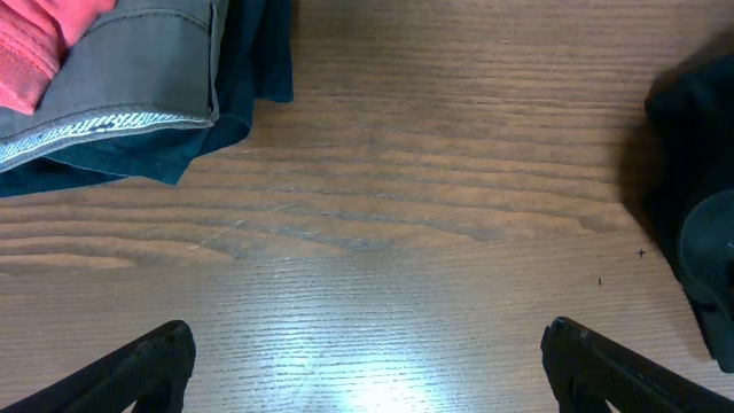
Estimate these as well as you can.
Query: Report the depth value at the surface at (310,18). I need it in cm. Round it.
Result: Estimated at 24 cm.
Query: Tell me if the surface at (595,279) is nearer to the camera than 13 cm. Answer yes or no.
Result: no
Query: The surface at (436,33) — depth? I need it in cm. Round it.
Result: Close to 25 cm.
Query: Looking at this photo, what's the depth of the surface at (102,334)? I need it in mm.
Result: Roughly 236 mm.
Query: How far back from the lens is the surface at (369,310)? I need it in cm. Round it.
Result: 25 cm.
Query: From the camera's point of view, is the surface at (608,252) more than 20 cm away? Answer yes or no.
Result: yes
